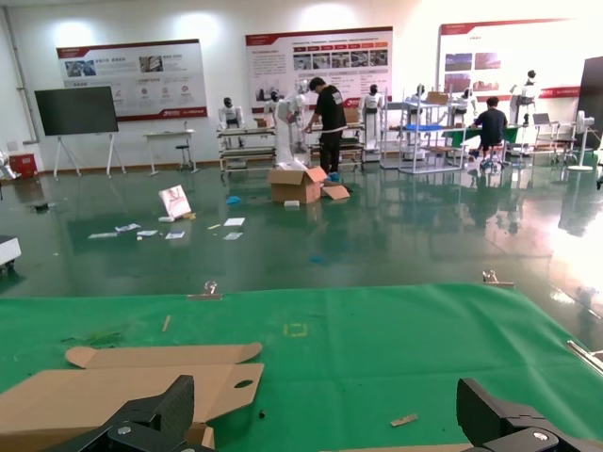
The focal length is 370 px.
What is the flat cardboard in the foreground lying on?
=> A green table covering
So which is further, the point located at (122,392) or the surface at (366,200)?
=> The surface at (366,200).
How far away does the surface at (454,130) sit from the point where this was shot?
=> Approx. 627 cm.
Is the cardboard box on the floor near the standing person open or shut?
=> The box is open, with its flaps spread out.
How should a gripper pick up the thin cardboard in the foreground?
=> Pinch it gently by an edge, without crushing it
